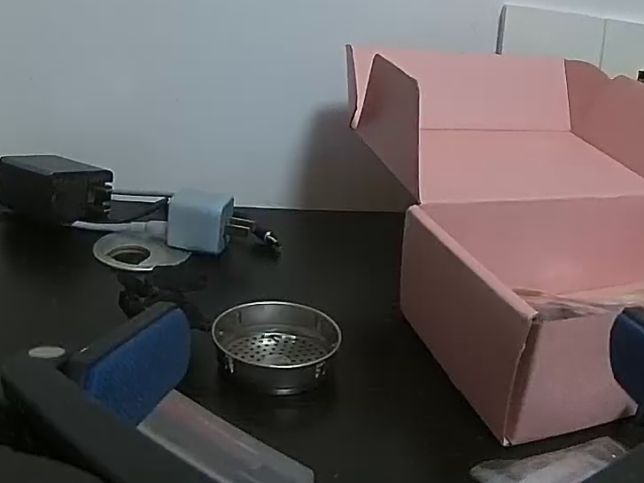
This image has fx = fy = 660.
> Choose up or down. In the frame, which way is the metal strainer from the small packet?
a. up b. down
a
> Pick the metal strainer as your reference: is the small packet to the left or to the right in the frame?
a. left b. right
b
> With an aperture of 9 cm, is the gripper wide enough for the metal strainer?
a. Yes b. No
a
